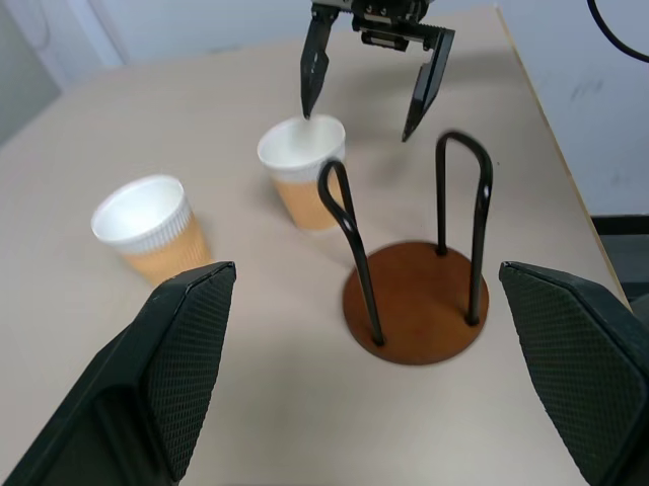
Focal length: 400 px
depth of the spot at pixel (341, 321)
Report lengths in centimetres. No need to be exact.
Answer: 30 cm
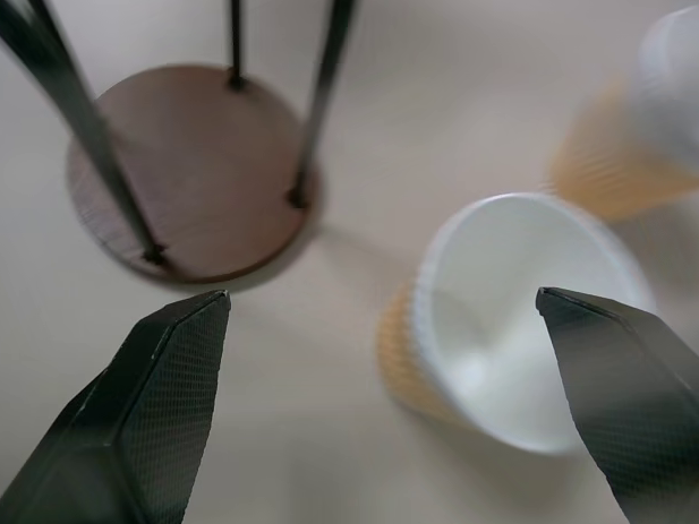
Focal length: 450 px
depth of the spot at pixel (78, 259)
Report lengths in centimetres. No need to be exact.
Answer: 18 cm
